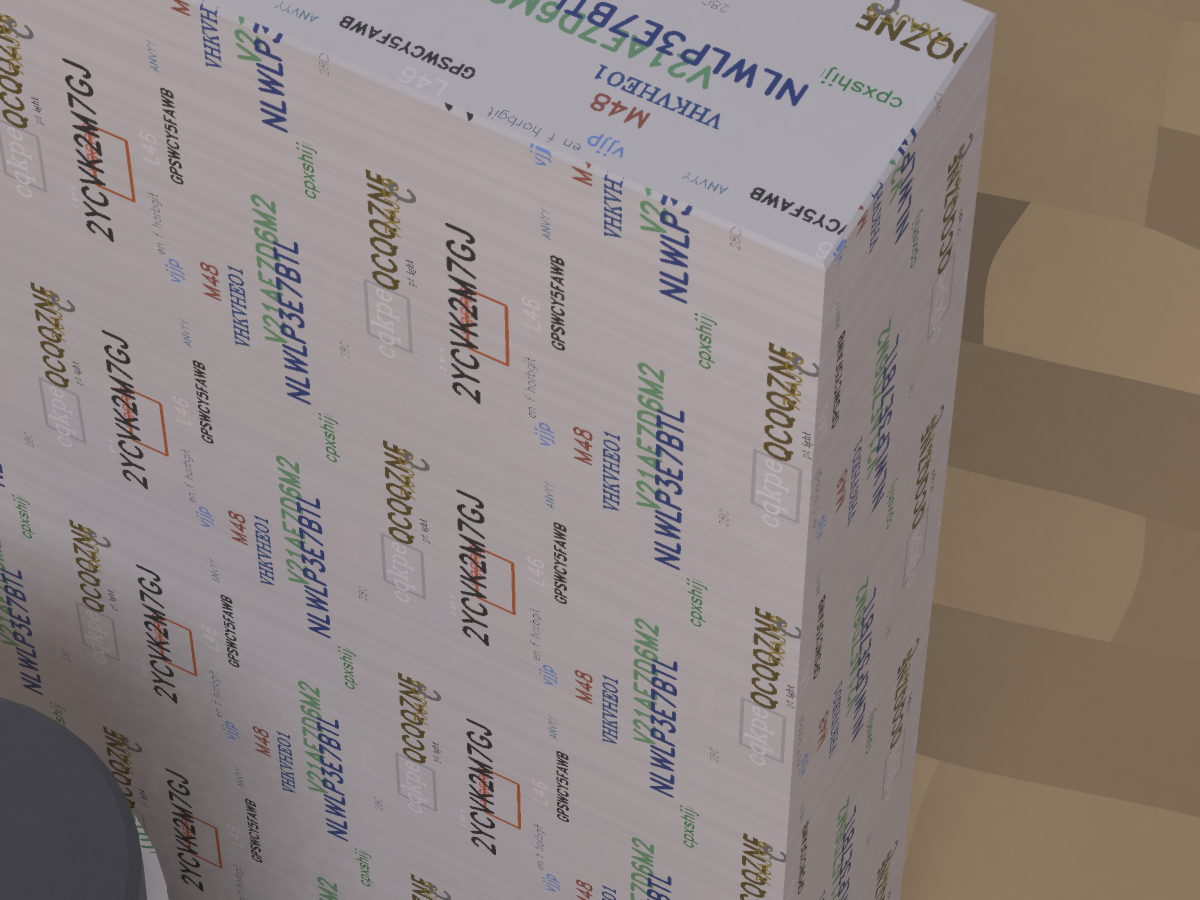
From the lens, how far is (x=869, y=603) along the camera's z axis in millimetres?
721

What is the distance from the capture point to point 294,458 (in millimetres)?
725

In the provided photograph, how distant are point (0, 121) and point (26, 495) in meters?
0.106

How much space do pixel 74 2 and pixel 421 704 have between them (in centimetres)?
16.0

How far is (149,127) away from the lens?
67.4cm

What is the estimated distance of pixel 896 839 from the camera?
819mm

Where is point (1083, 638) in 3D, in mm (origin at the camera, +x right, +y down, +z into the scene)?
(100, 39, 919)

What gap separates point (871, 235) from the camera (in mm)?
629

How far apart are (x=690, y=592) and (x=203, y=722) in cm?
14.9

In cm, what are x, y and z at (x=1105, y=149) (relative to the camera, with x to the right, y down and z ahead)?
(11.4, -6.8, 99.8)

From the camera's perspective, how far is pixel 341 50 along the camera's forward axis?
63.7 centimetres

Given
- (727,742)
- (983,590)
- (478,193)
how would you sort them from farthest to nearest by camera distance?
(983,590), (727,742), (478,193)

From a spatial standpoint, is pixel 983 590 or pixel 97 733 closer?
pixel 97 733

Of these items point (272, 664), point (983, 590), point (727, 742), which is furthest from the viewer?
point (983, 590)

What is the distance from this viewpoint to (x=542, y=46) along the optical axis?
638 mm

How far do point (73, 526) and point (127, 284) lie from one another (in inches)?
3.24

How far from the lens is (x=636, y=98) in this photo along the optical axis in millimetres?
632

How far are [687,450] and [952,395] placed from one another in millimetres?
68

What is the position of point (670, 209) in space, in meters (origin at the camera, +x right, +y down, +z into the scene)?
(0.010, -0.034, 0.622)

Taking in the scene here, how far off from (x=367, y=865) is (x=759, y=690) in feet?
0.459

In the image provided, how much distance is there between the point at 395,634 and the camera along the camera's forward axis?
751 mm

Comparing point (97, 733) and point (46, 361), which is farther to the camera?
point (97, 733)

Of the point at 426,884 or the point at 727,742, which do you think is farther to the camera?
the point at 426,884
